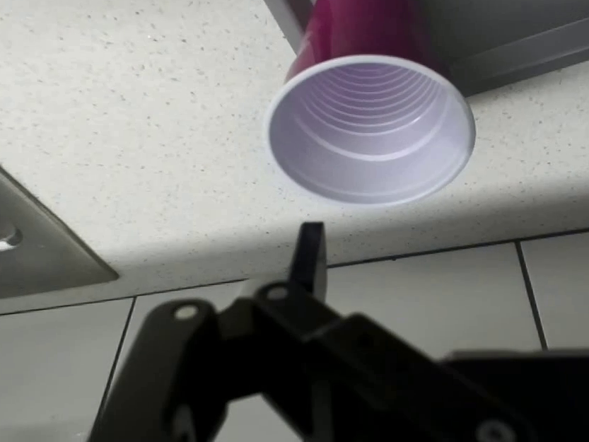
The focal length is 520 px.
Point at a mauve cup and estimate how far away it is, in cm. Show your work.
Position in the image: (370, 128)
Edge pixels: (314, 5), (402, 202)
Size in pixels = √((402 − 314)² + (202 − 5)²) = 216 px
Physical size ≈ 10.8 cm
Depth = focal length × physical size ÷ size in pixels = 520 × 10.8 ÷ 216 = 26.0 cm
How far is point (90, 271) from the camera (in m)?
0.522
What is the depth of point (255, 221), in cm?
47.0
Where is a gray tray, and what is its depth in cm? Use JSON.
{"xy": [543, 1], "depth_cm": 31.1}
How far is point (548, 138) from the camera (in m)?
0.400
